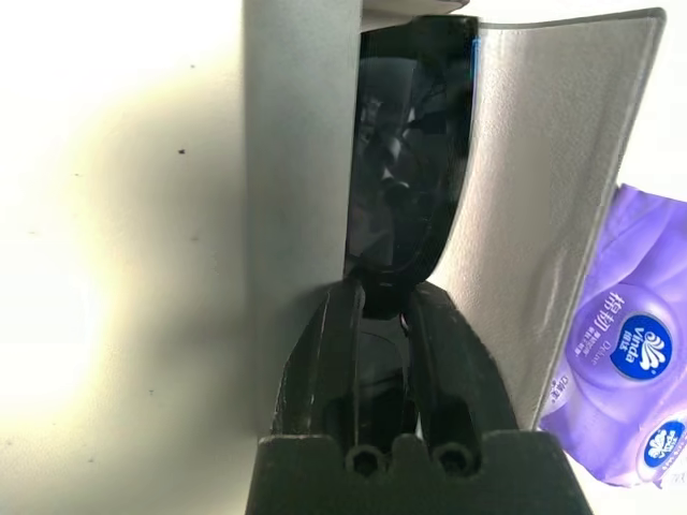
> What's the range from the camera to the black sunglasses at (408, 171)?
~11.3 cm
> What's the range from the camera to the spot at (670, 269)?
~17.2 cm
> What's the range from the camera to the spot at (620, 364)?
~17.9 cm
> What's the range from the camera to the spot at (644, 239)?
~18.2 cm
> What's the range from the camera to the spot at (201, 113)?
~11.4 cm
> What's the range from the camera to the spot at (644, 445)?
~17.2 cm
